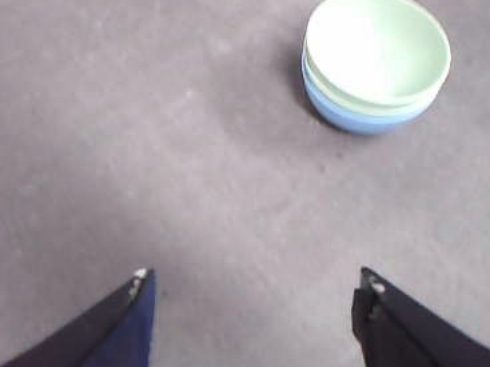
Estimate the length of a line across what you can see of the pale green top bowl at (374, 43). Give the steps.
True size ≈ 14.7 cm
Opposite edges: (310, 18), (444, 76)
Apparent size = sqrt((444 - 310)^2 + (76 - 18)^2) = 146 px
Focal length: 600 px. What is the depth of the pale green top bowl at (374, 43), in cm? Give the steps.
Depth = focal length * true size / apparent size = 600 * 14.7 / 146 = 60.4 cm
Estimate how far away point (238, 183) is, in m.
0.582
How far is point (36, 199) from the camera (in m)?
0.565
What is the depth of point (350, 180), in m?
0.589
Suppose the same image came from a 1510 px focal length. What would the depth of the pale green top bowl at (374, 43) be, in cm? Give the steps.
Depth = focal length * true size / apparent size = 1510 * 14.7 / 146 = 152.0 cm
